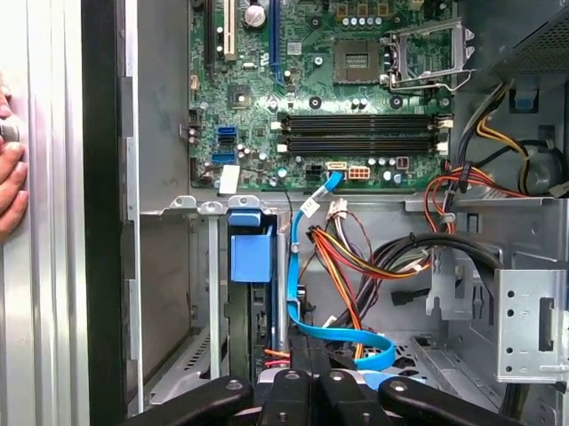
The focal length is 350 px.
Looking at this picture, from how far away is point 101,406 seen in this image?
0.613ft

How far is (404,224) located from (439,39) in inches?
6.88

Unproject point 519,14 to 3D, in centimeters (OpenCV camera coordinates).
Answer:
(15.8, -13.7, 23.4)

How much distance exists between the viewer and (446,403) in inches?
3.65

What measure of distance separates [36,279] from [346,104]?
1.217ft

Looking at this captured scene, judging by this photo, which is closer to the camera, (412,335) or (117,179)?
(117,179)

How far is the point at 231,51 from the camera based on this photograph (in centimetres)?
31.9

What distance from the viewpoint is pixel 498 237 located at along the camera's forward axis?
0.812 ft

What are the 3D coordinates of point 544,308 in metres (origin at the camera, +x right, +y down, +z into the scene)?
(0.137, 0.048, 0.183)

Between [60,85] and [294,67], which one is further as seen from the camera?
[60,85]

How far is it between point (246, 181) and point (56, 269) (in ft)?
0.754

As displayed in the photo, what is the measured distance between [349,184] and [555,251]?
0.174 metres

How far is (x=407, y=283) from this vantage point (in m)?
0.347

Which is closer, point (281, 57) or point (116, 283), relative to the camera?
point (116, 283)

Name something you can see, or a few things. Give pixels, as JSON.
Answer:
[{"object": "blue flat cable", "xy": [293, 277]}]

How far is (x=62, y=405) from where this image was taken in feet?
1.242

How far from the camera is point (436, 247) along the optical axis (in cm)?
28.7

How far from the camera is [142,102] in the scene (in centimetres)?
25.1
